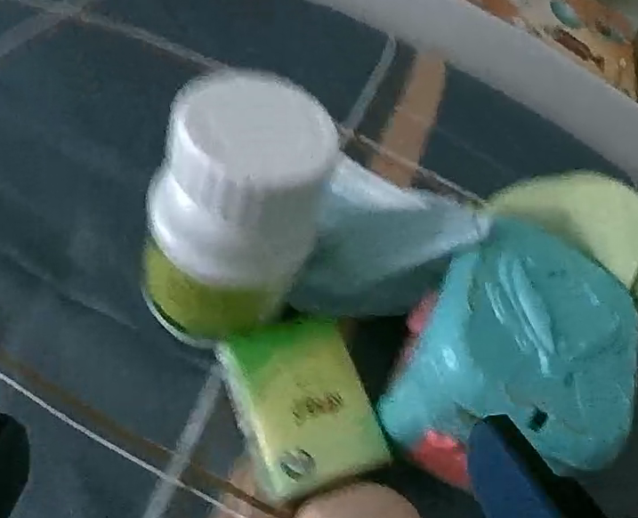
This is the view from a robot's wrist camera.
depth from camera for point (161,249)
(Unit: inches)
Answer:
7.0 inches
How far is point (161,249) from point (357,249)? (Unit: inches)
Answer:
3.0 inches
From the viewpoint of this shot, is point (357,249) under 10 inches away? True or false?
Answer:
true
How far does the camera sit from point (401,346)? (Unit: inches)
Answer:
9.7 inches
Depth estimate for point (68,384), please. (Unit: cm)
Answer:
18.8 centimeters
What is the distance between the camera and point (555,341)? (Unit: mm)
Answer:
162 millimeters
